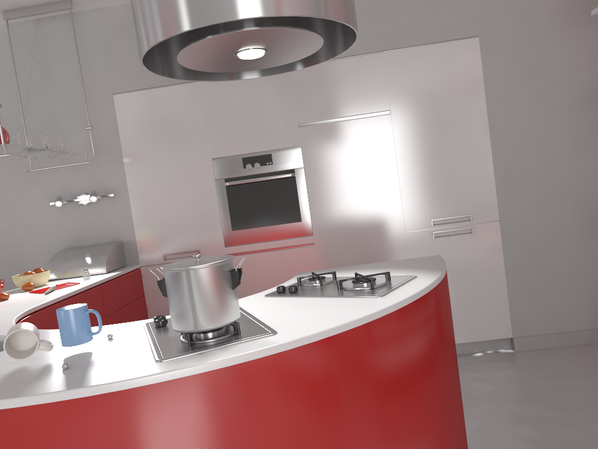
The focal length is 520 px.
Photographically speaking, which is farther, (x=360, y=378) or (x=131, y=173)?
(x=131, y=173)

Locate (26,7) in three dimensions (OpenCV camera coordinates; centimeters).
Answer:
(-171, -136, 325)

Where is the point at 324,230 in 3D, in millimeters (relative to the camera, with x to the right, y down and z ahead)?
(171, 40, 3415)

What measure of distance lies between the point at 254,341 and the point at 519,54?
2819mm

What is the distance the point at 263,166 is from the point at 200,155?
42 cm

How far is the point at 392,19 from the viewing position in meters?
3.28

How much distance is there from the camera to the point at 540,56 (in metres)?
3.23

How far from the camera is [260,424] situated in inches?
47.1

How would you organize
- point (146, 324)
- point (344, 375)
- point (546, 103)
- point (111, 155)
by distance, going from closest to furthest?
point (344, 375) < point (146, 324) < point (546, 103) < point (111, 155)

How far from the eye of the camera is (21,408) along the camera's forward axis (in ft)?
3.57

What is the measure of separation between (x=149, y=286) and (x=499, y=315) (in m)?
2.34

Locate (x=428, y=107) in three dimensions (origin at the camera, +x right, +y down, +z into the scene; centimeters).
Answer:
(83, -75, 331)

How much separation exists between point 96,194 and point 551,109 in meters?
3.02

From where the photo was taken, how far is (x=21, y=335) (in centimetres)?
139

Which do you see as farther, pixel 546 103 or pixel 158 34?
pixel 546 103

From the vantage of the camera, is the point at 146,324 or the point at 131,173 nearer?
the point at 146,324

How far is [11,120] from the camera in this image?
352cm

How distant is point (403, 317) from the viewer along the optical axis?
4.86 feet

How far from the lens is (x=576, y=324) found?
132 inches

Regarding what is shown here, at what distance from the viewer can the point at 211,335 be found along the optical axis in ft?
4.37

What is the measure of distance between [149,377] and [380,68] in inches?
106

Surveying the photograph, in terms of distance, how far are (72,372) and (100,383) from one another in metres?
0.16

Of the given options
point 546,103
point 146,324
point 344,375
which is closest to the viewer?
point 344,375
